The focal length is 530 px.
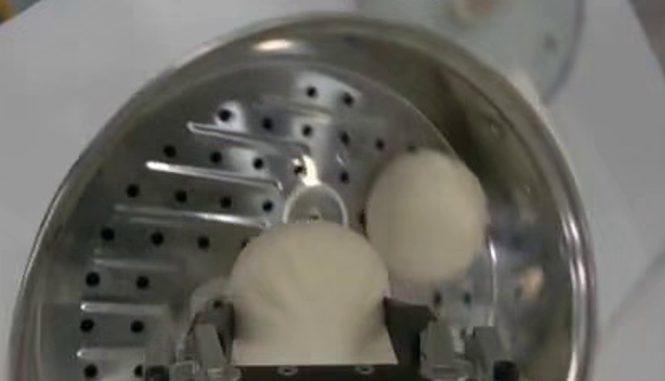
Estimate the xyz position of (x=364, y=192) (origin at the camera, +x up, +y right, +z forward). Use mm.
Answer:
(-1, 19, 327)

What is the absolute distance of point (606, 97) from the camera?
63.8 centimetres

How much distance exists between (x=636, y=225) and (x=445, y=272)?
1.518ft

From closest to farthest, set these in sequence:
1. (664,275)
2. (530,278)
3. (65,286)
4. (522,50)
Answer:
(65,286), (530,278), (522,50), (664,275)

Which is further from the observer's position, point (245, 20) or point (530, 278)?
point (245, 20)

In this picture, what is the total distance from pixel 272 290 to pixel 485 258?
174mm

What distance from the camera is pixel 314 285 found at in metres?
0.23

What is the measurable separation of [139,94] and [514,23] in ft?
1.58

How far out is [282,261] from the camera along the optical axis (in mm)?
234

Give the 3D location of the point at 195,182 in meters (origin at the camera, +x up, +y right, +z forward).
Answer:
(0.004, -0.074, 0.280)

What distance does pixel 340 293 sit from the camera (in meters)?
0.23

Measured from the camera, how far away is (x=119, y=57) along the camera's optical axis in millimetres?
406

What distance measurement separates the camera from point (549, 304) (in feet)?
1.08

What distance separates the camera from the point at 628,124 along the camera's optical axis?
2.146 ft

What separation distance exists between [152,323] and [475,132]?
0.21m

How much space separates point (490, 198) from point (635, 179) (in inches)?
16.03

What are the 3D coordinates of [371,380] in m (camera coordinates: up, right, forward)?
(-0.057, 0.011, 0.161)

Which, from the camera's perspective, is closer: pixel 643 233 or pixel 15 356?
pixel 15 356

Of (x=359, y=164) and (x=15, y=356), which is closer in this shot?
(x=15, y=356)

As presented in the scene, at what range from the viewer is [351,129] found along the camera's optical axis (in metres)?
0.32

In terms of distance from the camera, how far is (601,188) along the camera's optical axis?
63.3 centimetres

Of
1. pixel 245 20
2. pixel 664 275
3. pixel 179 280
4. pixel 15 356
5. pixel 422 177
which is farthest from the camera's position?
pixel 664 275

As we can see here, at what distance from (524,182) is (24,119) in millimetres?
347
